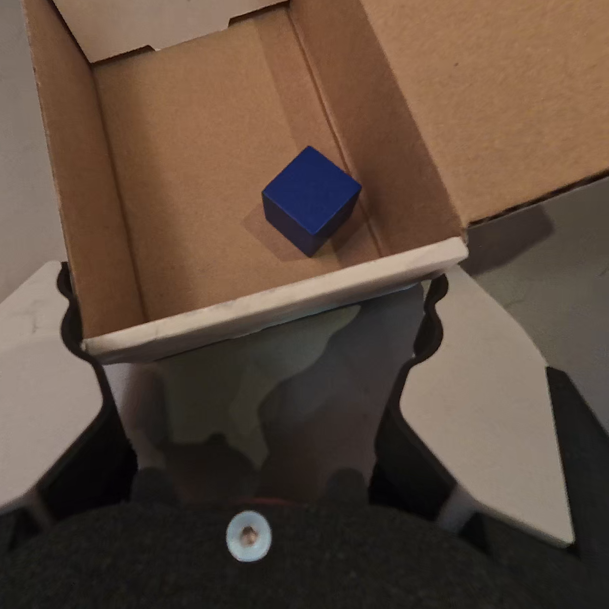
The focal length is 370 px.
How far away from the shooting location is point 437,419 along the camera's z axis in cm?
7.4

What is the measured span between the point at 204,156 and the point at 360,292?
9.9 centimetres

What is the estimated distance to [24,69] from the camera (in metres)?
0.159

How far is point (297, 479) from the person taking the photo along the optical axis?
0.139 m

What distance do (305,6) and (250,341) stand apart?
0.140 m

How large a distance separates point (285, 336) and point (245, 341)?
0.016m

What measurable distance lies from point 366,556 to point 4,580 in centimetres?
4.5

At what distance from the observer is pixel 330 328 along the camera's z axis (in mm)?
149

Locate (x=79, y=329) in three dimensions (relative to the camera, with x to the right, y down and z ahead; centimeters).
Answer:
(-6.0, 0.7, 9.1)

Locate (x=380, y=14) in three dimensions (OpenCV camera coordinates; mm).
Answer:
(21, -85, 107)

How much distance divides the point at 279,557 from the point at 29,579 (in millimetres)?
30

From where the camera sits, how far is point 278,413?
0.466 ft

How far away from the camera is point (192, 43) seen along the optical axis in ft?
0.541

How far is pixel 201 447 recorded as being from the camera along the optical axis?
5.43 inches

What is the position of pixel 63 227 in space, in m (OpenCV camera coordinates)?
(-0.071, -0.022, 0.098)

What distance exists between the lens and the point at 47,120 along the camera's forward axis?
10.2 cm

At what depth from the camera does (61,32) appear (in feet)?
0.428

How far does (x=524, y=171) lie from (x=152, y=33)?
164mm
